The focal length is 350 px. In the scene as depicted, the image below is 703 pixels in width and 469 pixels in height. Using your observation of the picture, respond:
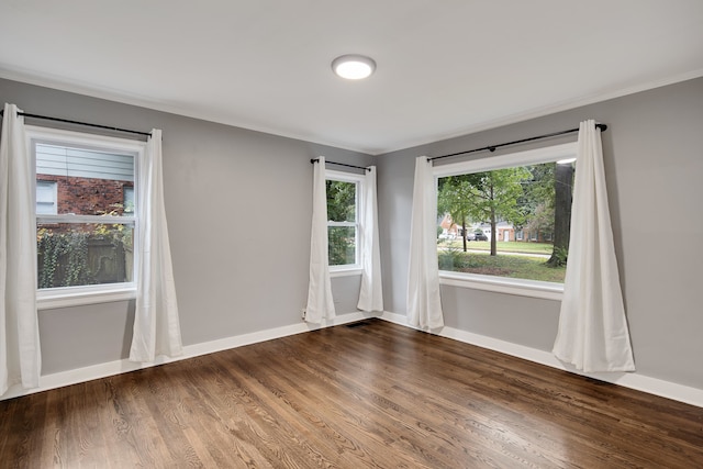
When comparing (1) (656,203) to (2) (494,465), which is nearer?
(2) (494,465)

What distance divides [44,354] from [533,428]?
3.78 m

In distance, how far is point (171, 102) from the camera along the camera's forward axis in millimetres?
3301

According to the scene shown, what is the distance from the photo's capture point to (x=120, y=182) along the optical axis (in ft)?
10.8

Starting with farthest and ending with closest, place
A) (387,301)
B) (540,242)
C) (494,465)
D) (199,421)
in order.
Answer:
(387,301) > (540,242) > (199,421) > (494,465)

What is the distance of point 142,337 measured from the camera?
10.3 ft

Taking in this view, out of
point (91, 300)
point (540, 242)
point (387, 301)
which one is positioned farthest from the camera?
point (387, 301)

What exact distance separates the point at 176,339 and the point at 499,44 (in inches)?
142

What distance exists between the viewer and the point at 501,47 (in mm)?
2277

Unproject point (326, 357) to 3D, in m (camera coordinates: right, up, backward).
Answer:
(-0.26, -1.28, -3.63)

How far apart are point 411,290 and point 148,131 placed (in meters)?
3.46

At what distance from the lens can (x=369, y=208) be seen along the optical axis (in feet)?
16.8

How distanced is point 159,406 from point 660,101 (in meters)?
4.59

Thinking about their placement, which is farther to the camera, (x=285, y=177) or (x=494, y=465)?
(x=285, y=177)

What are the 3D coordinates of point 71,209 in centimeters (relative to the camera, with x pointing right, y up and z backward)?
(-245, 22, -305)

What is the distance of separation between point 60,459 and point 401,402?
85.8 inches

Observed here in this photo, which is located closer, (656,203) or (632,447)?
(632,447)

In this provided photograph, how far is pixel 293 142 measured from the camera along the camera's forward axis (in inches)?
173

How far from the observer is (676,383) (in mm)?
2730

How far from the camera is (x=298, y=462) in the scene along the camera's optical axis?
200cm

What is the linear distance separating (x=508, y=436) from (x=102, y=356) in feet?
11.0

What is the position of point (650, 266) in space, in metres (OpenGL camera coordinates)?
(2.46, -0.26, -2.86)

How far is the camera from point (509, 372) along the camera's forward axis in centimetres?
326
